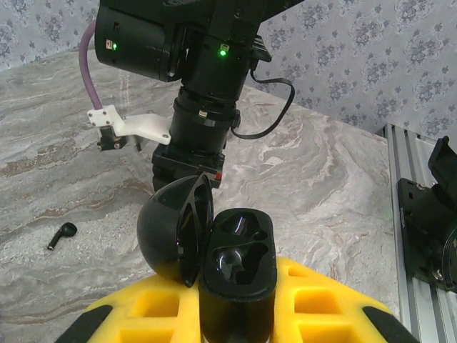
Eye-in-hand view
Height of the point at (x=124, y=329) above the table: 22 centimetres
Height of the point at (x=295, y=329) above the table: 23 centimetres
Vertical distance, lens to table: 29 centimetres
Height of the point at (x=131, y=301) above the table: 22 centimetres
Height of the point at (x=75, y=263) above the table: 0 centimetres
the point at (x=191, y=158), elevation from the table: 11 centimetres
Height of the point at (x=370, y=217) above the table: 0 centimetres
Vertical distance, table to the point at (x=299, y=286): 22 centimetres
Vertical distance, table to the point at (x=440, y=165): 11 centimetres
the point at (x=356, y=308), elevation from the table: 23 centimetres
